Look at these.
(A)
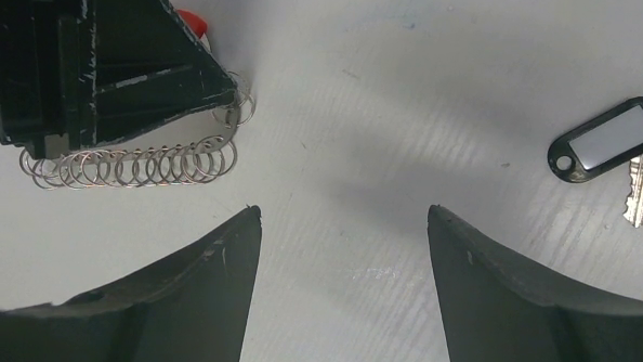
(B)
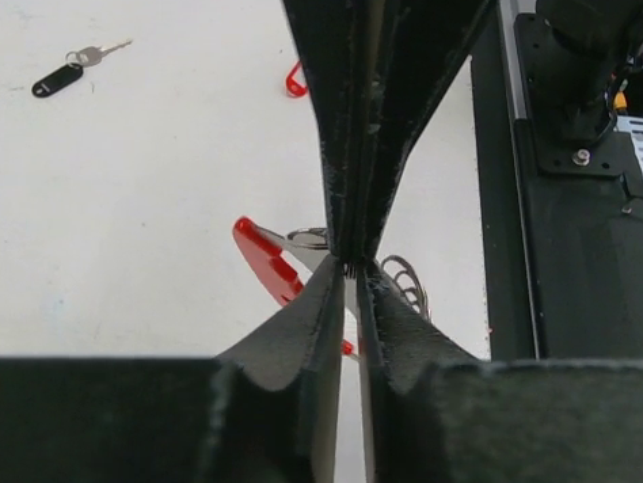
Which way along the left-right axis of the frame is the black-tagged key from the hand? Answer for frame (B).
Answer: Left.
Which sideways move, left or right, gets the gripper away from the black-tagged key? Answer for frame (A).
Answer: Left.
